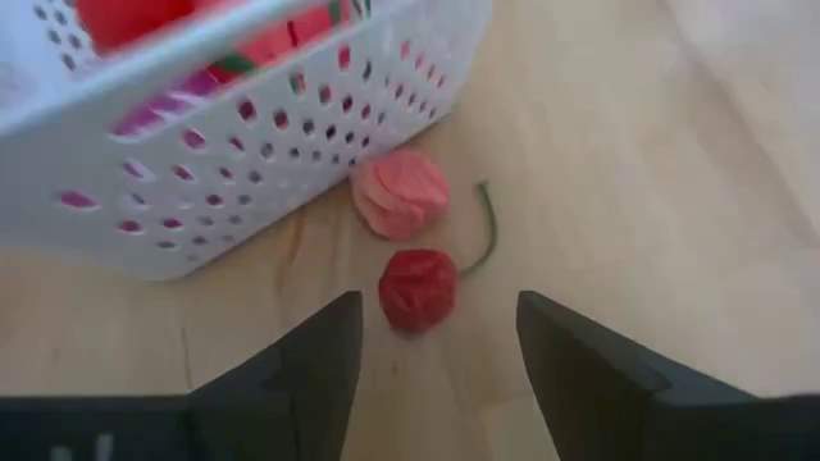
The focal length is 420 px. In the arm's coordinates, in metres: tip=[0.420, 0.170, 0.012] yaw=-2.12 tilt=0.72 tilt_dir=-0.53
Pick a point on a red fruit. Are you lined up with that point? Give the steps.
Red fruit: pixel (419, 277)
Where the gripper would land, going straight down: (443, 312)
Gap right in the image: about -0.007 m
Gap up in the image: about 0.009 m
Image right, in the arm's axes = (cos(yaw), sin(yaw)) = (cos(-2.12), sin(-2.12)) = (-0.522, -0.853)
Image up, in the arm's axes = (-sin(yaw), cos(yaw)) = (0.853, -0.522)
Move = gap right * image right + gap up * image up = -0.007 * (-0.522, -0.853) + 0.009 * (0.853, -0.522) = (0.011, 0.001) m
New position = tip + move = (0.420, 0.170) + (0.011, 0.001) = (0.431, 0.171) m
Length of the move = sqrt(0.011^2 + 0.001^2) = 0.011 m
Lined up (within 0.02 m)? 0.011 < 0.02, so yes
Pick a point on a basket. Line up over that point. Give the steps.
Basket: pixel (149, 200)
Where the gripper would land, going straight down: (443, 312)
Gap right in the image: about -0.069 m
Gap up in the image: about 0.020 m
Image right, in the arm's axes = (cos(yaw), sin(yaw)) = (cos(-2.12), sin(-2.12)) = (-0.522, -0.853)
Image up, in the arm's axes = (-sin(yaw), cos(yaw)) = (0.853, -0.522)
Move = gap right * image right + gap up * image up = -0.069 * (-0.522, -0.853) + 0.020 * (0.853, -0.522) = (0.053, 0.048) m
New position = tip + move = (0.420, 0.170) + (0.053, 0.048) = (0.473, 0.218) m
Length of the move = sqrt(0.053^2 + 0.048^2) = 0.072 m
Already lined up (within 0.02 m)? 0.072 >= 0.02, so no
